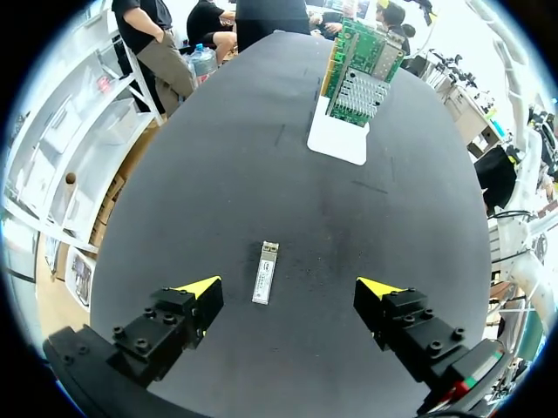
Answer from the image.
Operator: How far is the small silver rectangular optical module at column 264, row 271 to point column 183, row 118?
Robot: ~249 millimeters
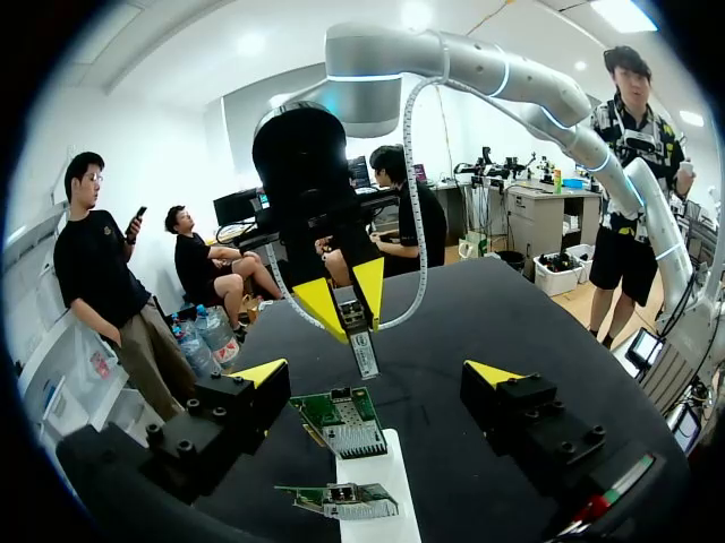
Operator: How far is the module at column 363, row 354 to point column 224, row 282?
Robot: ~1712 millimeters
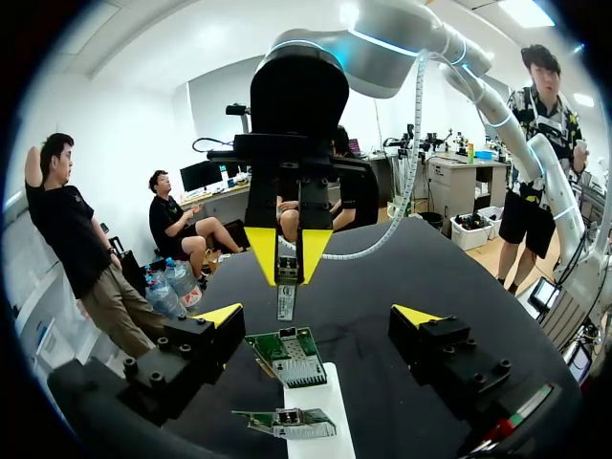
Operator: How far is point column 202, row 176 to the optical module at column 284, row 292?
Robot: ~2841 millimeters
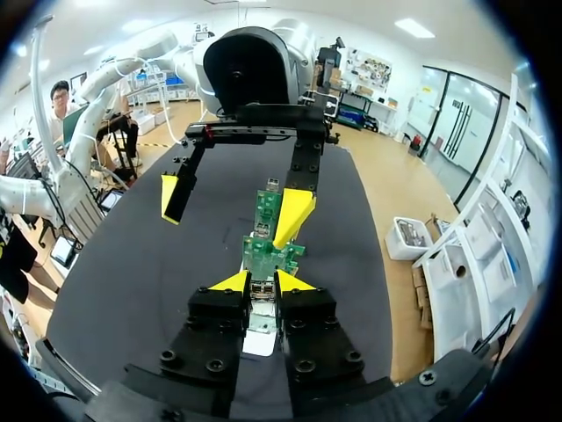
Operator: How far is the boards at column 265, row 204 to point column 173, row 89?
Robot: ~4639 millimeters
